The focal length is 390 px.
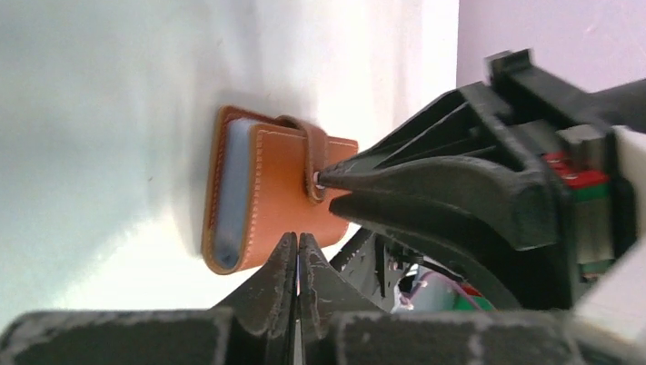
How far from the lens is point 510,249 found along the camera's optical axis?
13.7 cm

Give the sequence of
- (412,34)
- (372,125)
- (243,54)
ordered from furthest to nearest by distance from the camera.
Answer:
(412,34) → (372,125) → (243,54)

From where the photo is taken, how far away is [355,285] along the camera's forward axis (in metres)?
0.342

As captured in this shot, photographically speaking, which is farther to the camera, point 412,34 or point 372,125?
point 412,34

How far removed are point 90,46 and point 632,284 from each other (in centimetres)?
15.6

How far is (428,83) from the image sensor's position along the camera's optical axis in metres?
0.479

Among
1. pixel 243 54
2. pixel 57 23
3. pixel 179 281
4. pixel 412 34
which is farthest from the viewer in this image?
pixel 412 34

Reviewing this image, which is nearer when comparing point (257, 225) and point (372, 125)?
point (257, 225)

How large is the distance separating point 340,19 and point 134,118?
176 mm

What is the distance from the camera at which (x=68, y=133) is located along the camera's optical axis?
12.1 cm

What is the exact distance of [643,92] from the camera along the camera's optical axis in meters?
0.127

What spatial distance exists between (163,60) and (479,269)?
0.141m

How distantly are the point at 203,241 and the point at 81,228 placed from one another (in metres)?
0.057

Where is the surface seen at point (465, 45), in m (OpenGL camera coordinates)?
(0.229, 0.220, -0.648)

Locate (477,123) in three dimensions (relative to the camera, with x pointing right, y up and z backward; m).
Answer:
(0.060, 0.023, -0.157)

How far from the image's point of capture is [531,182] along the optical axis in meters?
0.099

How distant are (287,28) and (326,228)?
0.378ft

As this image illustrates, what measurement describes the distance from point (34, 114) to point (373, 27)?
26.7 cm

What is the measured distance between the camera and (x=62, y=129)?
120 millimetres

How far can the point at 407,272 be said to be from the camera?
466mm

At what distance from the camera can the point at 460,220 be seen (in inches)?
6.13

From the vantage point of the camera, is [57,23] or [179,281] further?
[179,281]

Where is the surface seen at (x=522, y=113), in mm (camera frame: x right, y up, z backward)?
(75, 26, -151)
